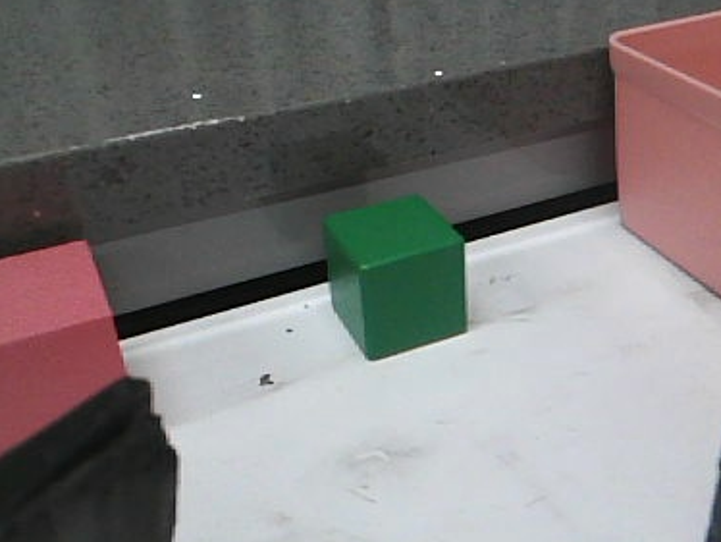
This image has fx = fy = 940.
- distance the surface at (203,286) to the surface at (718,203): 23.7 centimetres
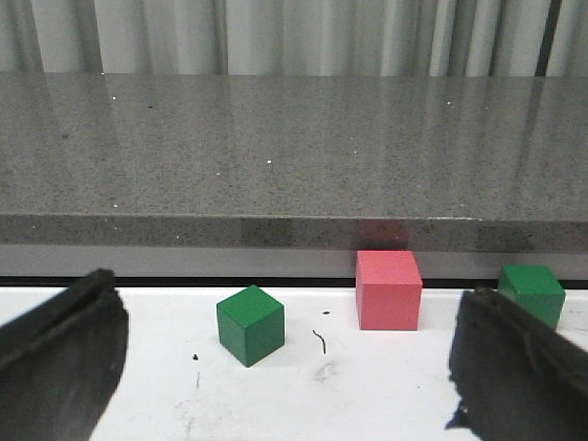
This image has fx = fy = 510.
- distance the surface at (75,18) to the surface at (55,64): 10.9 centimetres
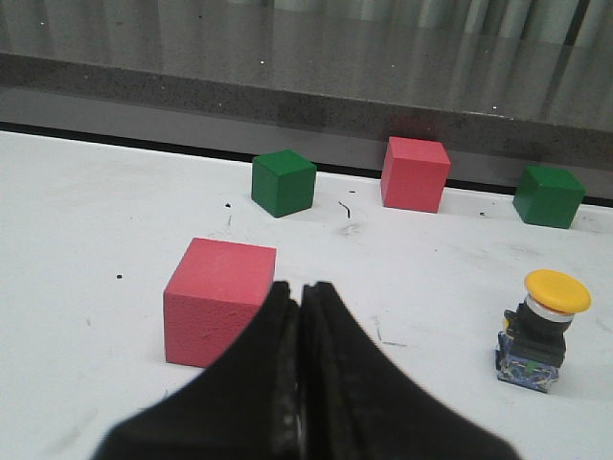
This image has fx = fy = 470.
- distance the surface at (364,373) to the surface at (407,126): 49.2 centimetres
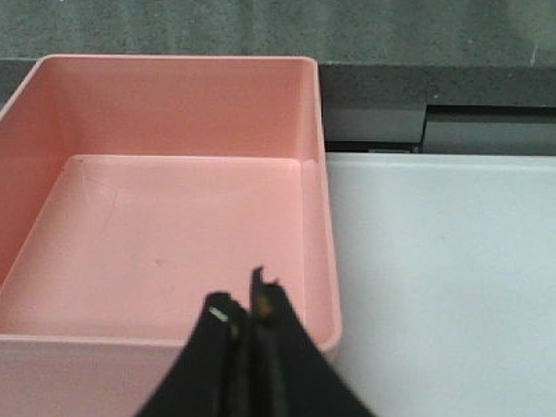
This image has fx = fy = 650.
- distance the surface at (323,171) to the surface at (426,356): 13.7 centimetres
